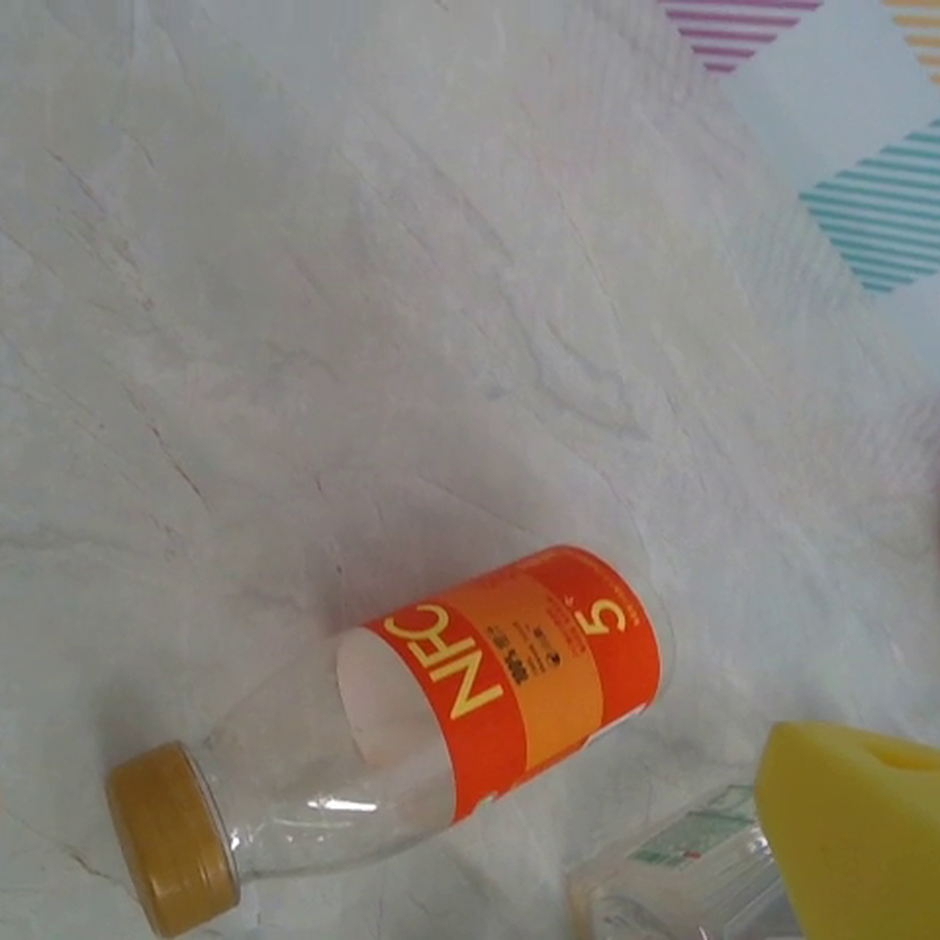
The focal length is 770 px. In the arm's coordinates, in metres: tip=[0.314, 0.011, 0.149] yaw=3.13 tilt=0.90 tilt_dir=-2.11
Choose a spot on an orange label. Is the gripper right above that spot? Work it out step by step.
Orange label: at (508, 684)
Going straight down, the gripper lands at: (98, 733)
Gap right in the picture ≈ 0.086 m
Gap up in the picture ≈ 0.012 m
Picture right, in the arm's axes = (cos(yaw), sin(yaw)) = (cos(3.13), sin(3.13)) = (-1.000, 0.012)
Picture up, in the arm's axes = (-sin(yaw), cos(yaw)) = (-0.012, -1.000)
Move = gap right × picture right + gap up × picture up = 0.086 × (-1.000, 0.012) + 0.012 × (-0.012, -1.000) = (-0.086, -0.011) m
Goal = tip + move = (0.314, 0.011) + (-0.086, -0.011) = (0.228, 0.000) m
Distance to move = √((-0.086)² + (-0.011)²) = 0.087 m
Lined up (within 0.02 m)? 0.087 ≥ 0.02, so no
